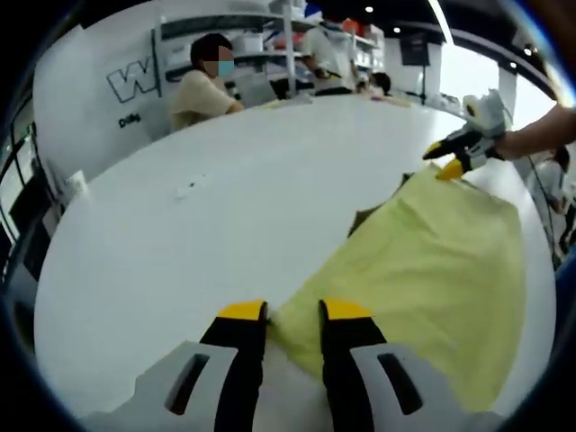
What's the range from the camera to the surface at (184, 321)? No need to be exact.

5 inches

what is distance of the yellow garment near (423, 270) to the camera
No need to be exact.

5 inches

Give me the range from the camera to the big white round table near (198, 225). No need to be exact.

8 inches

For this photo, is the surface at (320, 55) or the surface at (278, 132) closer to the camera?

the surface at (278, 132)

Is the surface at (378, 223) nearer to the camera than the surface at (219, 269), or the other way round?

the surface at (219, 269)

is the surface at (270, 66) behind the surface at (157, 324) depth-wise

yes

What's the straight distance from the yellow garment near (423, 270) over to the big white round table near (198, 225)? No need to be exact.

9 inches

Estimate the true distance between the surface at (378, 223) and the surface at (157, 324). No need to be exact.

9 inches

